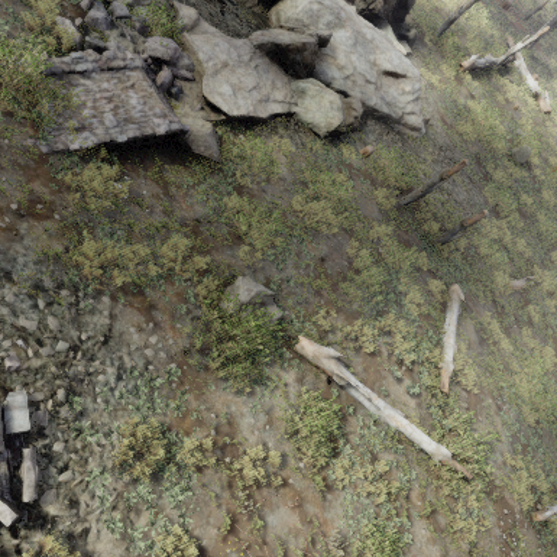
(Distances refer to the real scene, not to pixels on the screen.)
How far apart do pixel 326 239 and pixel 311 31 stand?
761 centimetres

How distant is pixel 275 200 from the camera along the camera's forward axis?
11821mm

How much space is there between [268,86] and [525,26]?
30588 mm

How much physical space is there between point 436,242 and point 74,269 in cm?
1126

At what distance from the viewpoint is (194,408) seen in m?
8.12

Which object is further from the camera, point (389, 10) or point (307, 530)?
point (389, 10)

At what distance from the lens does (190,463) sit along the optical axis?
739cm

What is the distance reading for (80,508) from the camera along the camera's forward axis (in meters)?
6.22

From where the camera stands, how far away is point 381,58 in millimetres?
17278

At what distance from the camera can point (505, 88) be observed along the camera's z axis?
27416 millimetres

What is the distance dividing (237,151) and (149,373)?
658 cm

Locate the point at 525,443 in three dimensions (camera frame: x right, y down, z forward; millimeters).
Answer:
(6653, 4510, 12355)

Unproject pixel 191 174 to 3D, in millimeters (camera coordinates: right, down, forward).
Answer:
(-2067, -2375, 11127)

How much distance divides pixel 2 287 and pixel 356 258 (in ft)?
27.0

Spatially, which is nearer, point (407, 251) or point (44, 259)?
point (44, 259)

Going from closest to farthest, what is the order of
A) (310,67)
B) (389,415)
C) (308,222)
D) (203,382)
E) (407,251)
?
(203,382)
(389,415)
(308,222)
(407,251)
(310,67)

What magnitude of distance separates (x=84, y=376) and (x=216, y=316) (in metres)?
2.69

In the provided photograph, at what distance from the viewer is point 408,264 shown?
13.2 m

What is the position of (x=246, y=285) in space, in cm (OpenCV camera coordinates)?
(-67, 20, 944)

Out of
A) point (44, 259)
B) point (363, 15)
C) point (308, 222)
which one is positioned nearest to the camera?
point (44, 259)

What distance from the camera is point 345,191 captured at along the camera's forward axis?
43.6 feet

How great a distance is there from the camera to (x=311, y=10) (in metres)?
15.9

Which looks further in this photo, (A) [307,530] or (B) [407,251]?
(B) [407,251]
